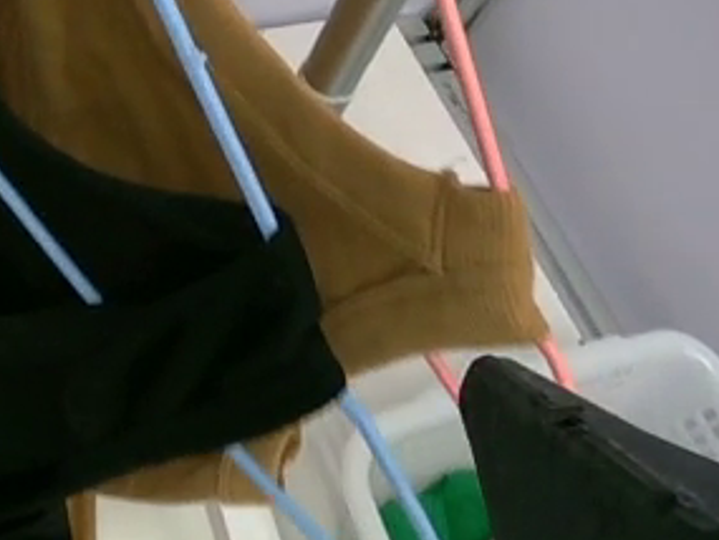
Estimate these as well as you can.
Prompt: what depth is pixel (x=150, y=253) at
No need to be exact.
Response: Roughly 9 in.

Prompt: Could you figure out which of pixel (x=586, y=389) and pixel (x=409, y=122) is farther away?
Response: Pixel (x=409, y=122) is further.

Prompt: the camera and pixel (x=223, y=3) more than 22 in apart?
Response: No

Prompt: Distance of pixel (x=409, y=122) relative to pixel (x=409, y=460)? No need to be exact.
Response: I get 12 in.

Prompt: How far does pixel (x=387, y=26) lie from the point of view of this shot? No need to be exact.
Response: 14 in from the camera.

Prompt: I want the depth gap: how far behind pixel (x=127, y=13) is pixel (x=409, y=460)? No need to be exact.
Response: Roughly 8 in farther from the camera.

